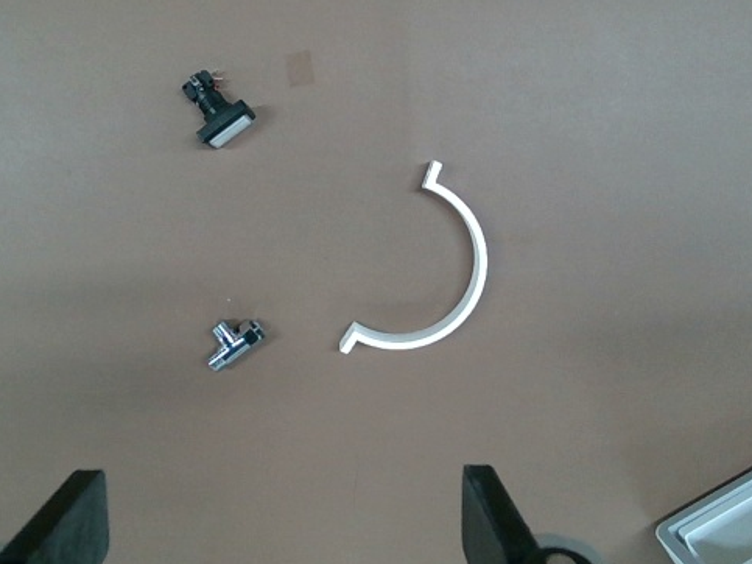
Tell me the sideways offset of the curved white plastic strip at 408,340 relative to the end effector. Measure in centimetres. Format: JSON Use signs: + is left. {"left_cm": -8.7}
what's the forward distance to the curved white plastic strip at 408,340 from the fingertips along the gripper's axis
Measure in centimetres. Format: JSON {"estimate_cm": 39.5}
